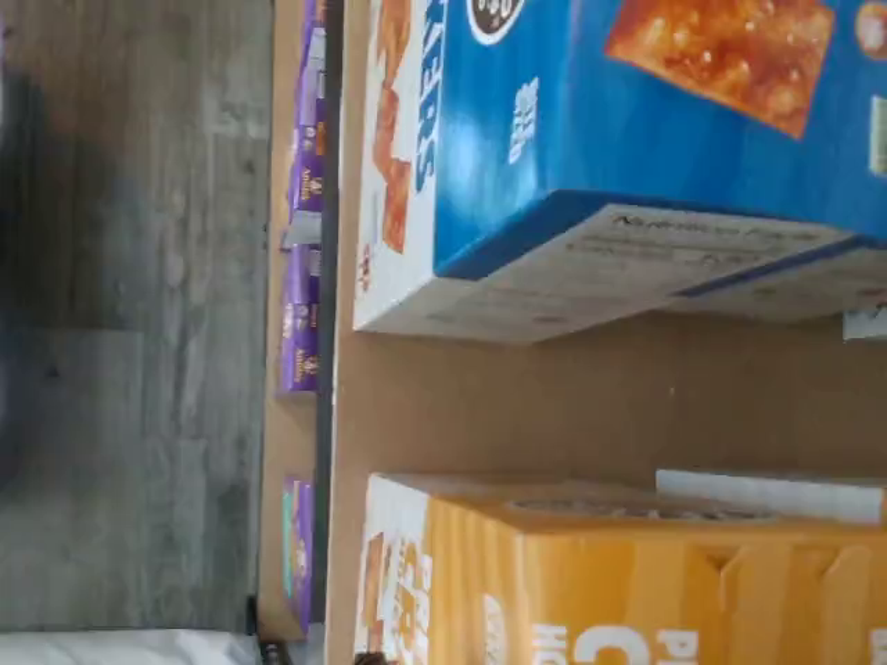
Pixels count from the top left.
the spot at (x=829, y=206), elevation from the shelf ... 21.6 centimeters
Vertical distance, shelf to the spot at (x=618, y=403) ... 0.0 centimeters
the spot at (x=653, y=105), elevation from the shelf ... 21.5 centimeters
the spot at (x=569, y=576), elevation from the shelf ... 22.2 centimeters
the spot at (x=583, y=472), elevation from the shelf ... 0.0 centimeters
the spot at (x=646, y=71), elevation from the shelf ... 21.5 centimeters
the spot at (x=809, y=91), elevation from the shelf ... 21.7 centimeters
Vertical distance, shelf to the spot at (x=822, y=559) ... 22.2 centimeters
